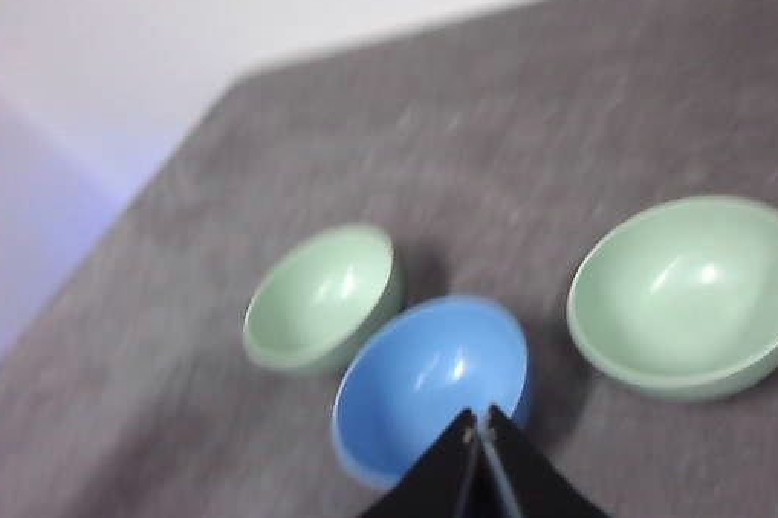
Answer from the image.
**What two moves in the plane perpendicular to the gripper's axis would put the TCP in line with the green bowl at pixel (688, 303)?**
Move the gripper 13.1cm right and 9.1cm down.

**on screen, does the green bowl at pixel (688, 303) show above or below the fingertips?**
In the camera image, the green bowl at pixel (688, 303) is above the fingertips.

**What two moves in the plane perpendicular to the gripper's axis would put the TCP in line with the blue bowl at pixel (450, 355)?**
Move 2.2cm left and 14.8cm down.

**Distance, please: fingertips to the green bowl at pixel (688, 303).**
32.8cm away.

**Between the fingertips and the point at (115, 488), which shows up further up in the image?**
The fingertips are further up in the image.

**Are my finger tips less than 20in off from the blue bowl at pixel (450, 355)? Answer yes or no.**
yes

